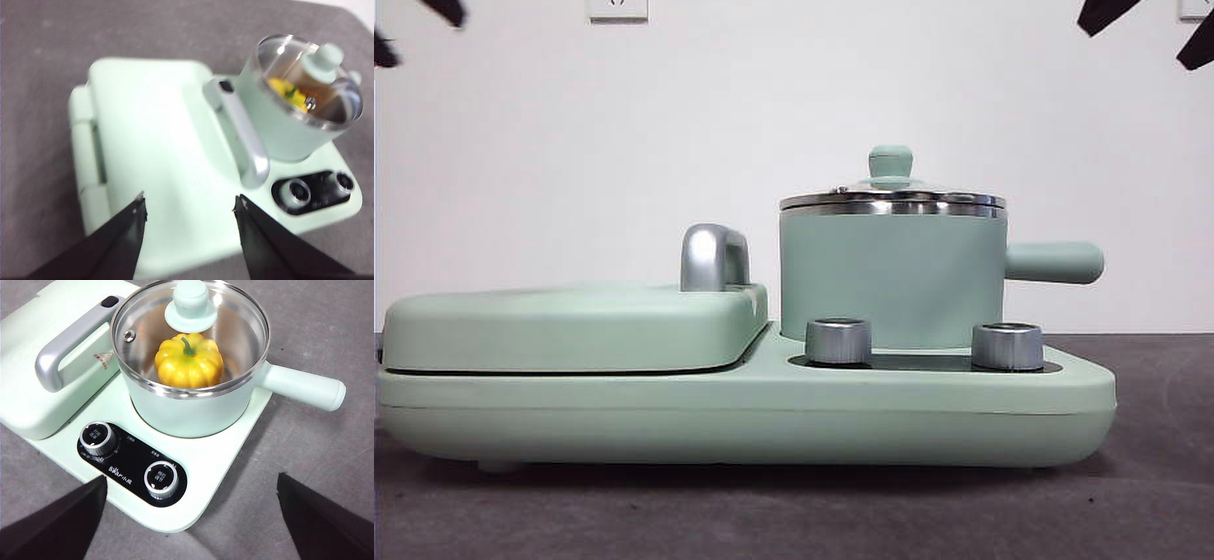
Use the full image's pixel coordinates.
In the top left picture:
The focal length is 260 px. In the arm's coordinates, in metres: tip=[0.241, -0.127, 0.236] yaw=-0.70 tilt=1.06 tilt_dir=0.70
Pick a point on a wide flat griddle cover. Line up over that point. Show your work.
Wide flat griddle cover: pixel (152, 151)
Spot straight below the gripper: (147, 270)
Offset right in the image ≈ -0.008 m
Offset up in the image ≈ 0.109 m
Image right, in the arm's axes = (cos(yaw), sin(yaw)) = (cos(-0.70), sin(-0.70)) = (0.765, -0.644)
Image up, in the arm's axes = (-sin(yaw), cos(yaw)) = (0.644, 0.765)
Move = offset right · image right + offset up · image up = -0.008 · (0.765, -0.644) + 0.109 · (0.644, 0.765) = (0.064, 0.089) m
Target = tip + move = (0.241, -0.127) + (0.064, 0.089) = (0.305, -0.038) m
Length of the move = √(0.064² + 0.089²) = 0.110 m
Lined up before the move (within 0.02 m)? 0.110 ≥ 0.02, so no
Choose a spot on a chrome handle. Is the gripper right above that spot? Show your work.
Chrome handle: pixel (242, 140)
Spot straight below the gripper: (147, 270)
Offset right in the image ≈ 0.082 m
Offset up in the image ≈ 0.121 m
Image right, in the arm's axes = (cos(yaw), sin(yaw)) = (cos(-0.70), sin(-0.70)) = (0.765, -0.644)
Image up, in the arm's axes = (-sin(yaw), cos(yaw)) = (0.644, 0.765)
Move = offset right · image right + offset up · image up = 0.082 · (0.765, -0.644) + 0.121 · (0.644, 0.765) = (0.141, 0.040) m
Target = tip + move = (0.241, -0.127) + (0.141, 0.040) = (0.382, -0.087) m
Length of the move = √(0.141² + 0.040²) = 0.147 m
Lined up (within 0.02 m)? 0.147 ≥ 0.02, so no
